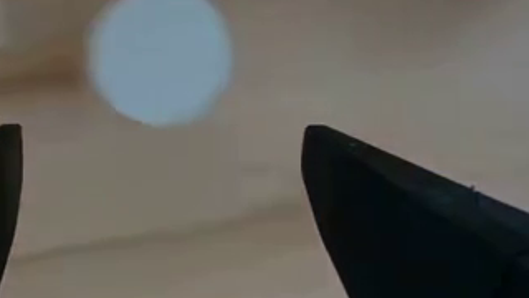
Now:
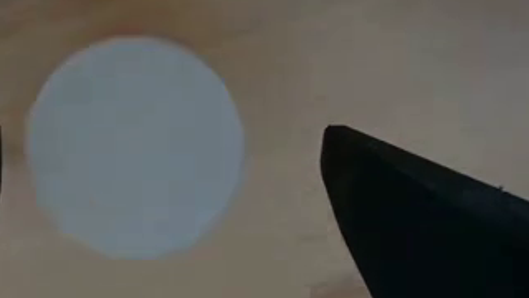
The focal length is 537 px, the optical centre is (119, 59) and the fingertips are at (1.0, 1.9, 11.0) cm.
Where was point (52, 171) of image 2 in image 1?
[102, 64]
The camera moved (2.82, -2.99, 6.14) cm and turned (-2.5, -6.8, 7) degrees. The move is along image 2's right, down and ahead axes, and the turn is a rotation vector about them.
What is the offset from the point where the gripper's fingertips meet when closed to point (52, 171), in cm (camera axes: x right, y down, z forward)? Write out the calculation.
Match in image 1: (102, 64)
Lens distortion: small
With the camera's turn undone = (102, 64) rotated by (2.5, 6.8, -7) degrees = (165, 39)
Parallax in y = 39 − 171 = -132 px
Pixels from centre = 39 − 59 = -20 px
Depth = (focal length × move down − pixels from centre × move ahead) ÷ parallax = (537 × (-2.99) − (-20) × 6.14) ÷ (-132) = (-1605.63 − (-122.8)) ÷ (-132) = -1482.83 ÷ (-132) = 11.2 cm
Right of the camera = (x − centre x) × depth ÷ focal length = (52 − 119) × 11.2 ÷ 537 = -1.4 cm
Down from the camera = (y − centre y) × depth ÷ focal length = (171 − 59) × 11.2 ÷ 537 = 2.3 cm
From the fingertips = (right, down, depth) − fingertips = (-1.4, 2.3, 11.2) − (1.0, 1.9, 11.0) = (-2.4, 0.4, 0.2) cm
Would the fingertips close on that exact spot? maybe
